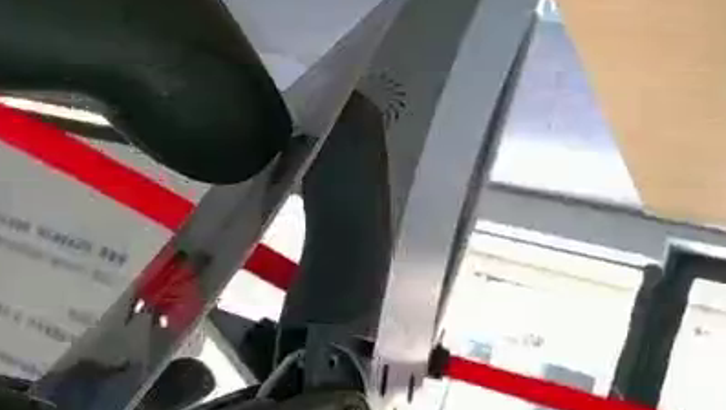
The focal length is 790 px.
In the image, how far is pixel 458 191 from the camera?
4.197 ft

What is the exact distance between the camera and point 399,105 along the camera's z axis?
121.7 centimetres

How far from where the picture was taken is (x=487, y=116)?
131.7 centimetres

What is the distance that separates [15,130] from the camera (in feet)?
2.321

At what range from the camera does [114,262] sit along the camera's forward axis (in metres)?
2.592

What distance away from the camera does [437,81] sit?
121.1 centimetres

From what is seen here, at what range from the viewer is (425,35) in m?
1.252

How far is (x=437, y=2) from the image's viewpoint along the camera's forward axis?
1268mm

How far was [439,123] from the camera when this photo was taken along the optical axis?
1.212 m
